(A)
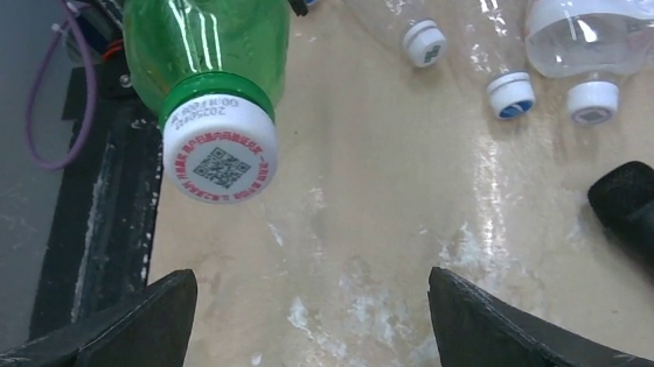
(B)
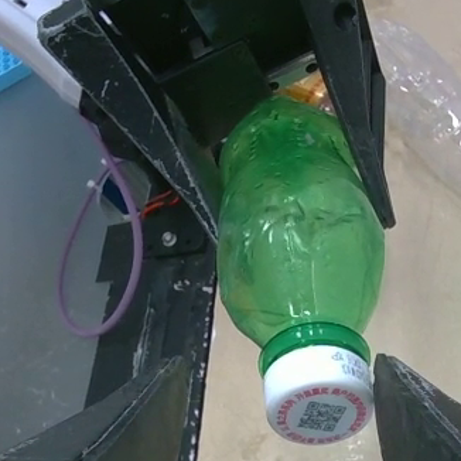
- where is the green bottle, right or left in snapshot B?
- Right
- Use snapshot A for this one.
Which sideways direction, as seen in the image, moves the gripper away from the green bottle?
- Right
